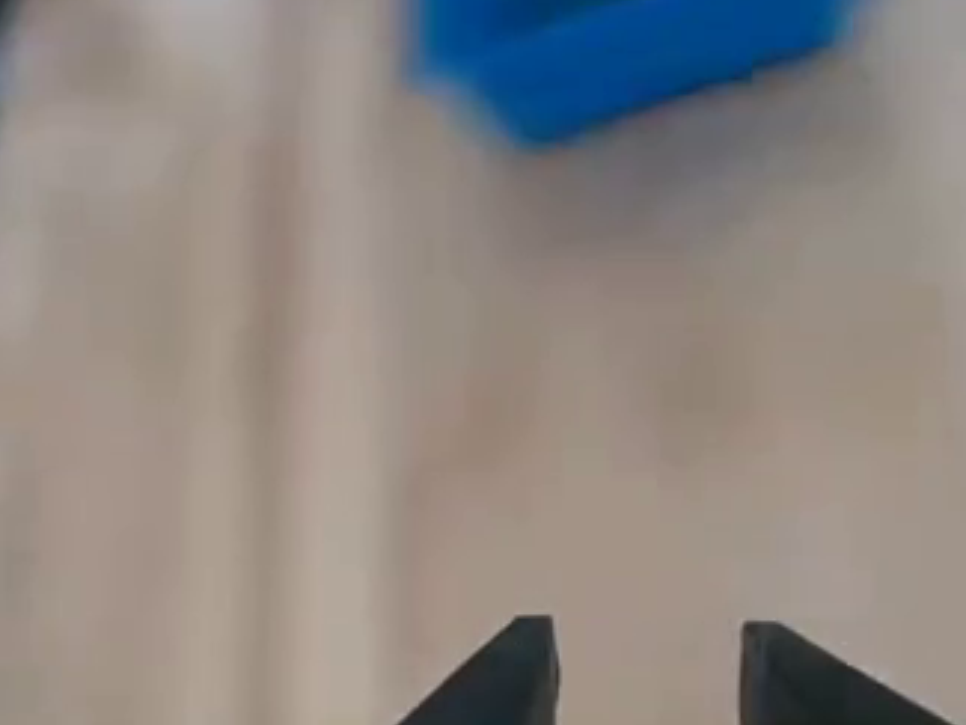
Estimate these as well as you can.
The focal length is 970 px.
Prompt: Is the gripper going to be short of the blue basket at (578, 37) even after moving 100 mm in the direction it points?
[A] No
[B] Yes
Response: B

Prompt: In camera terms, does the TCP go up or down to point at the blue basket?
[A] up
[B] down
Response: A

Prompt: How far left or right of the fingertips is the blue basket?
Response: Left 8 mm

